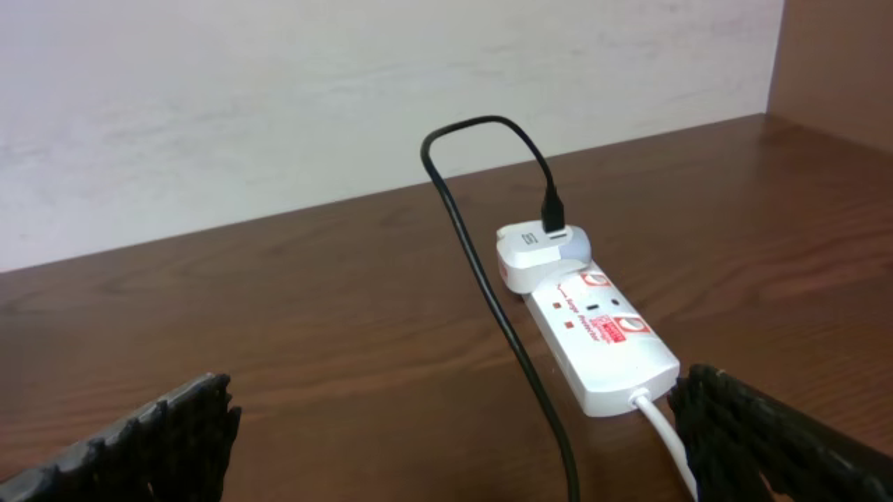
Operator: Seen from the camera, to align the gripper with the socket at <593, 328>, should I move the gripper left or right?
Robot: right
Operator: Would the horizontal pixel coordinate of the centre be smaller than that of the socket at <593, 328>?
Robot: yes
